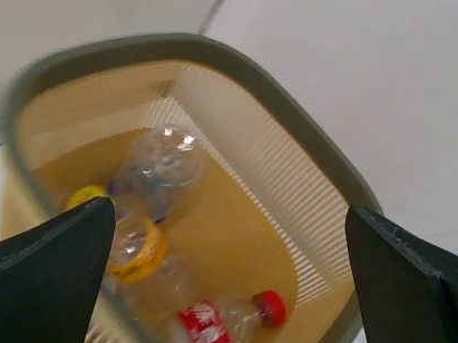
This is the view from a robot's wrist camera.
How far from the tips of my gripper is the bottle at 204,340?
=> About 22.1 centimetres.
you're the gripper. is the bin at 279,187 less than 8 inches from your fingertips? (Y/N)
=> N.
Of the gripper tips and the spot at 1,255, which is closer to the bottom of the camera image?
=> The spot at 1,255.
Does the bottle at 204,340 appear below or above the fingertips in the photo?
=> Below.
